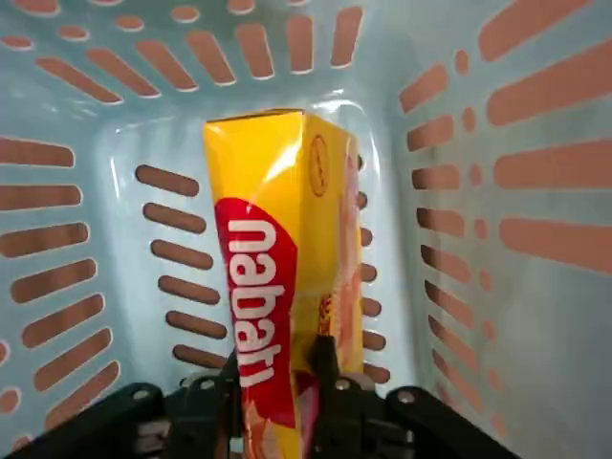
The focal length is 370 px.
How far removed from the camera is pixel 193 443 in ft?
0.253

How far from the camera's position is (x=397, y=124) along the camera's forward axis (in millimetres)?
196

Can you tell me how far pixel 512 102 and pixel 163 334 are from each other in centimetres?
21.2

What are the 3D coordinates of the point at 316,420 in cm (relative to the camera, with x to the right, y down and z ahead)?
(0.2, 4.3, 8.6)

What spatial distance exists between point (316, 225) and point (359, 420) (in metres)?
0.051

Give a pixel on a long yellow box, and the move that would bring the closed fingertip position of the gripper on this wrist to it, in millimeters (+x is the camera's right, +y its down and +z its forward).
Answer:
(278, 248), offset (1, -47, -61)

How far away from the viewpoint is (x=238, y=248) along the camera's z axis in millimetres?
93

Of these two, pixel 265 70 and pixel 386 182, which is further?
pixel 386 182

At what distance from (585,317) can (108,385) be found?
0.694 ft

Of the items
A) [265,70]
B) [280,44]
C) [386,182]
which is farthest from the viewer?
[386,182]

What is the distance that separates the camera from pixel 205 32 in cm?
13.7

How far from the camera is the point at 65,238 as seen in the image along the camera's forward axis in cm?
18.0

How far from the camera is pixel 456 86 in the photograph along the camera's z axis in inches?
5.20

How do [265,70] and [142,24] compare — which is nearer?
[142,24]

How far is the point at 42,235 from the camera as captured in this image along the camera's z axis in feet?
0.545

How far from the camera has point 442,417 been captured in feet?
0.305

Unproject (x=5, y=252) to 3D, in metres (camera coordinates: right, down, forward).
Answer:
(-0.120, 0.007, 0.146)

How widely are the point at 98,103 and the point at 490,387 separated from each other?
22.0 cm
